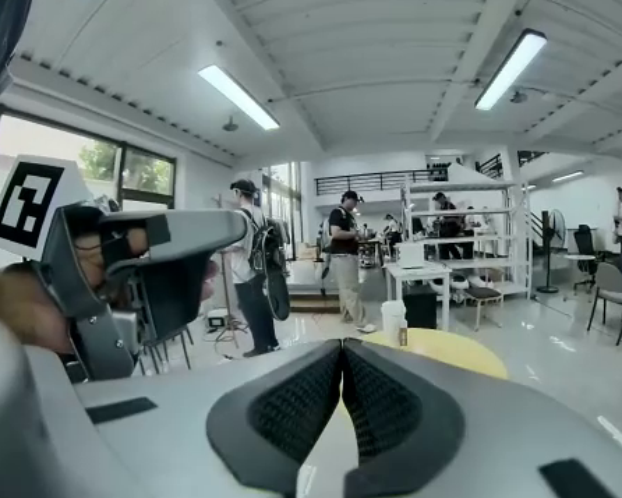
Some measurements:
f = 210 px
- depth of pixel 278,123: 2.28 m
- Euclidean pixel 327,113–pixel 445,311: 3.02 m
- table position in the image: 456,355
